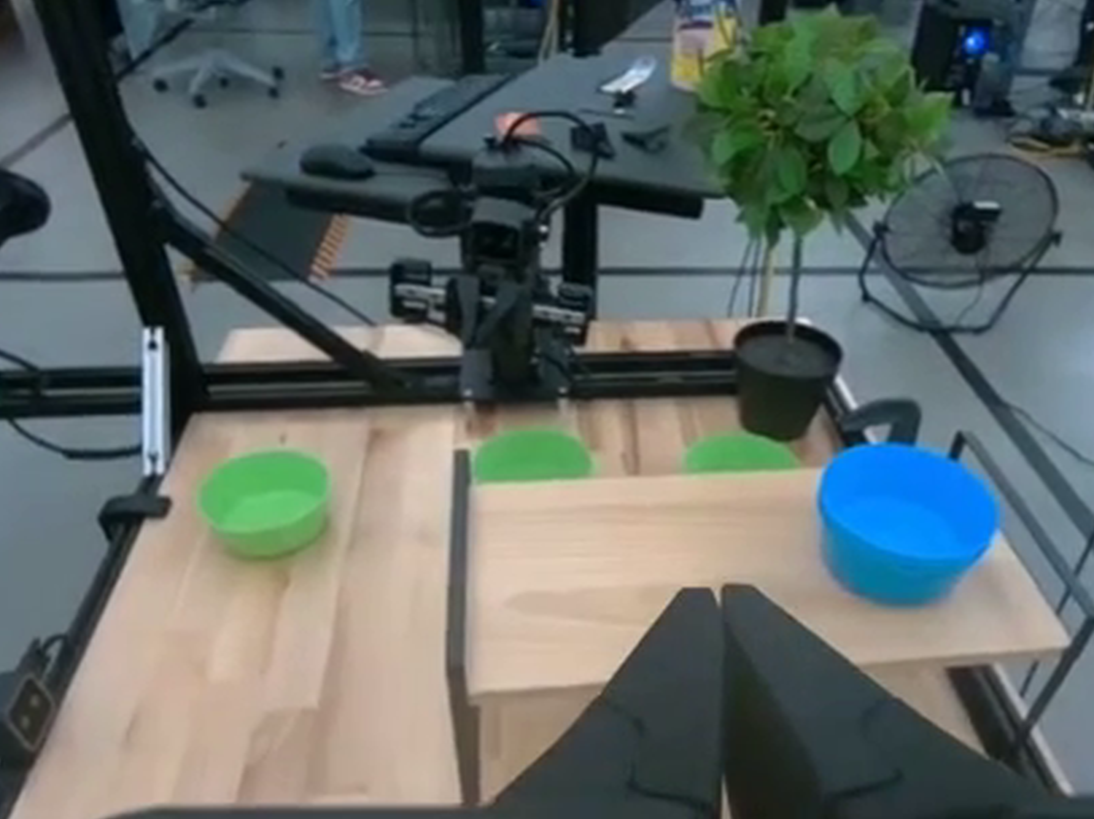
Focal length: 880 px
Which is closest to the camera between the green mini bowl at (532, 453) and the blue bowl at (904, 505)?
the blue bowl
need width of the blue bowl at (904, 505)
about 11.6 cm
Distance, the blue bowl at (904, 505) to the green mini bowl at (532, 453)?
about 39.4 cm
